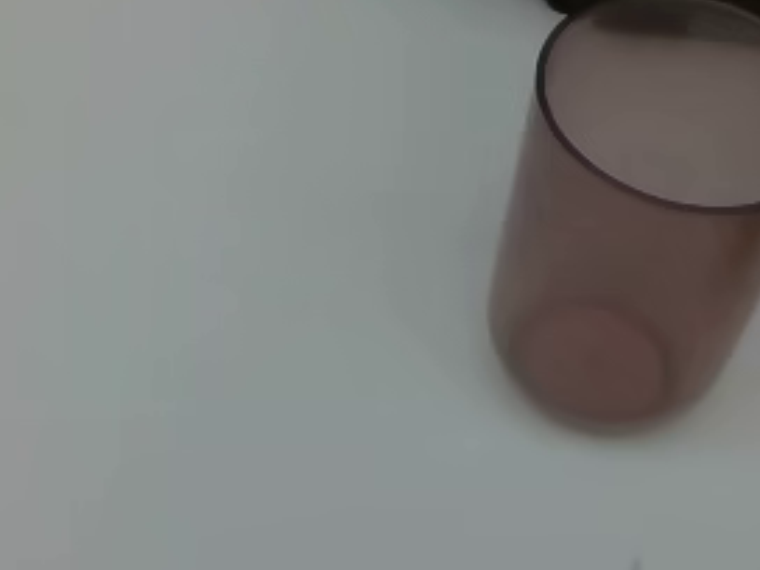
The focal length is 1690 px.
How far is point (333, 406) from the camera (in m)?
0.432
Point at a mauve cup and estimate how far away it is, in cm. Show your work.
Position in the image: (683, 138)
Edge pixels: (530, 397), (739, 11)
Size in the image = √((739 − 530)² + (397 − 11)²) = 439 px
Real size ≈ 10.7 cm
Depth = focal length × real size ÷ size in the image = 1690 × 10.7 ÷ 439 = 41.2 cm
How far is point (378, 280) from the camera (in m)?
0.458
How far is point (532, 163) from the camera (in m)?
0.378
